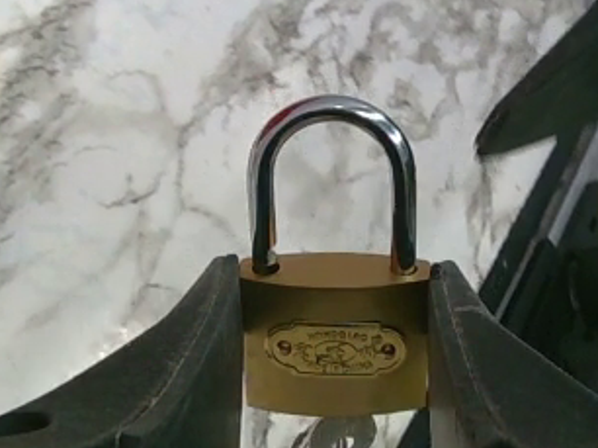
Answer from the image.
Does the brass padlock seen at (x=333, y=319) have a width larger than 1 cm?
yes
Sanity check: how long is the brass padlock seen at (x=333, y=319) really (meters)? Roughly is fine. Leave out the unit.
0.06
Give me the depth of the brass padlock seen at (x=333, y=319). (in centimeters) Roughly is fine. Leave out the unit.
14
